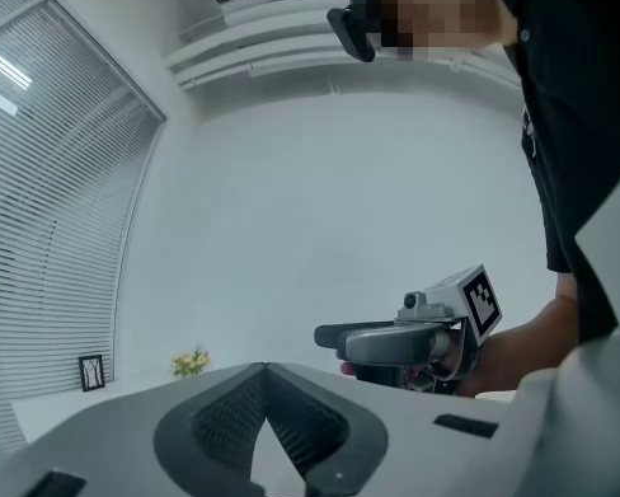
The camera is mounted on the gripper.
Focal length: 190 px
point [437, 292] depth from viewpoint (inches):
7.8
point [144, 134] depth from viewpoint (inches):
32.7
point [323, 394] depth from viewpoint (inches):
2.5
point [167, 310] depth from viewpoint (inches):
35.5
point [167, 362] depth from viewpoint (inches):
32.0
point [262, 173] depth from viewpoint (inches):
44.5
